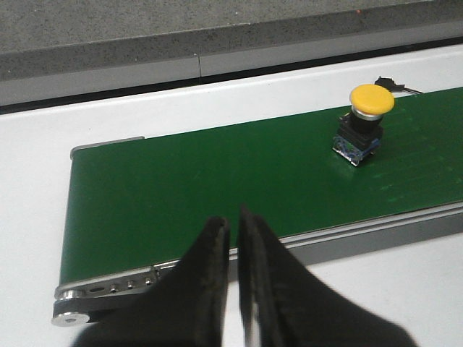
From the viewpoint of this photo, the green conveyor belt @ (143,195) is 34.5 centimeters away.
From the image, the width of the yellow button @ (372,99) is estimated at 3.5 centimeters.
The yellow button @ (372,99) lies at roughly 30.2 centimeters from the camera.
